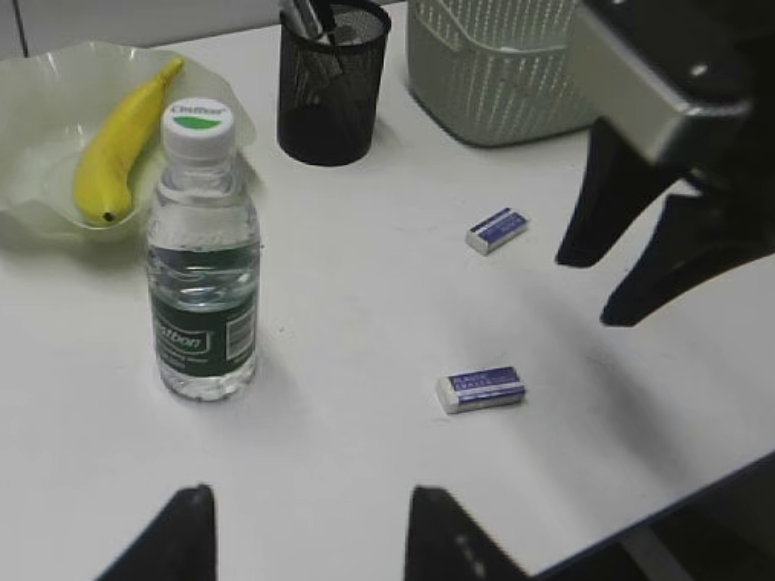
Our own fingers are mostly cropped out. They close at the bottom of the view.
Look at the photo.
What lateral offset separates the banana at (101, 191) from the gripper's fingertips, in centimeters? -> Left: 12.3 cm
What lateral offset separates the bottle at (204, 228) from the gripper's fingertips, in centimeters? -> Left: 4.6 cm
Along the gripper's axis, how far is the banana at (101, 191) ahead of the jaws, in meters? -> 0.362 m
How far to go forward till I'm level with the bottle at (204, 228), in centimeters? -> 24.0 cm
